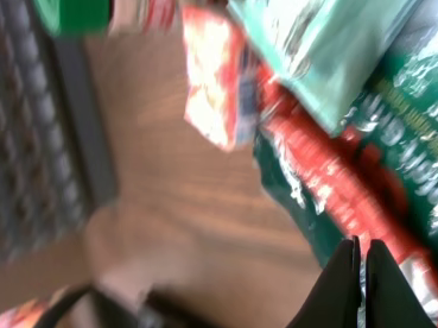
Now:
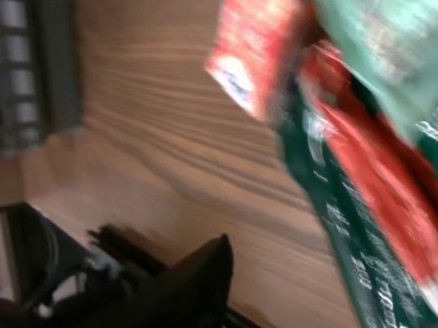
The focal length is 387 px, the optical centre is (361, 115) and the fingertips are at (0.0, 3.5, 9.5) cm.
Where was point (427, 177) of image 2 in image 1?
[374, 169]
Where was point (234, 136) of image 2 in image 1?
[228, 174]
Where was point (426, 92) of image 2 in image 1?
[336, 76]
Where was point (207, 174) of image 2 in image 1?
[213, 215]
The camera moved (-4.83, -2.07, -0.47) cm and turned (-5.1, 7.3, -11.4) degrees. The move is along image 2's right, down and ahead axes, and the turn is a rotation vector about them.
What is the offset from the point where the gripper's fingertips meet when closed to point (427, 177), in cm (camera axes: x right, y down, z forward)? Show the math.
Same point in image 1: (374, 169)
Lens distortion: small
With the camera's turn undone = (374, 169) rotated by (5.1, -7.3, 11.4) degrees = (317, 131)
Shift in x = 317 - 427 = -110 px
Pixels from centre = 317 - 361 = -44 px
Depth = (focal length * move right - pixels from centre * move ahead) / shift = (387 * (-4.83) - (-44) * (-0.47)) / (-110) = (-1869.21 - 20.68) / (-110) = -1889.89 / (-110) = 17.2 cm
Right of the camera = (x - centre x) * depth / focal length = (427 - 361) * 17.2 / 387 = 2.9 cm
Down from the camera = (y - centre y) * depth / focal length = (177 - 115) * 17.2 / 387 = 2.8 cm
Offset = (right, down, depth) - fingertips = (2.9, 2.8, 17.2) - (0.0, 3.5, 9.5) = (2.9, -0.7, 7.7) cm
Between the fingers? no
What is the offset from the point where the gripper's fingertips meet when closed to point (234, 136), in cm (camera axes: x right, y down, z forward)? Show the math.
Same point in image 1: (228, 174)
Lens distortion: small
With the camera's turn undone = (228, 174) rotated by (5.1, -7.3, 11.4) degrees = (165, 108)
Shift in x = 165 - 234 = -69 px
Pixels from centre = 165 - 361 = -196 px
Depth = (focal length * move right - pixels from centre * move ahead) / shift = (387 * (-4.83) - (-196) * (-0.47)) / (-69) = (-1869.21 - 92.12) / (-69) = -1961.33 / (-69) = 28.4 cm
Right of the camera = (x - centre x) * depth / focal length = (234 - 361) * 28.4 / 387 = -9.3 cm
Down from the camera = (y - centre y) * depth / focal length = (136 - 115) * 28.4 / 387 = 1.5 cm
Offset = (right, down, depth) - fingertips = (-9.3, 1.5, 28.4) - (0.0, 3.5, 9.5) = (-9.3, -2.0, 18.9) cm
Between the fingers? no
